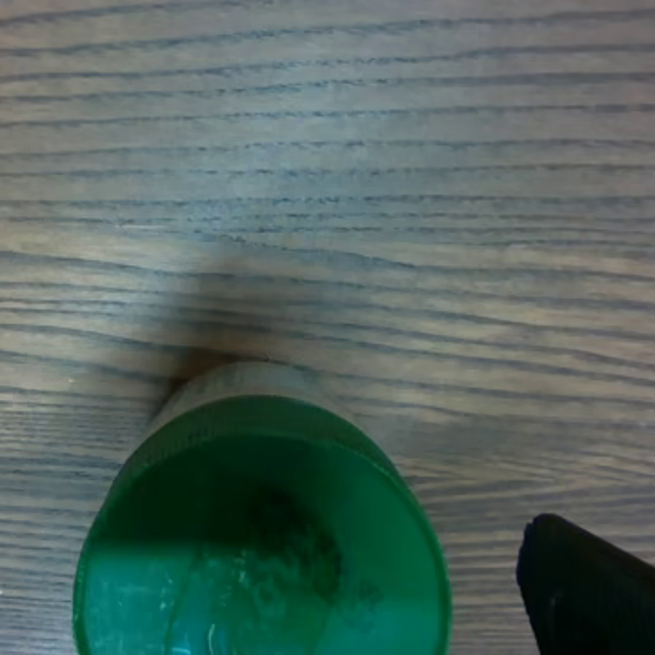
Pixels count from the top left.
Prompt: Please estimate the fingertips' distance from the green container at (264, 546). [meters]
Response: ~0.007 m

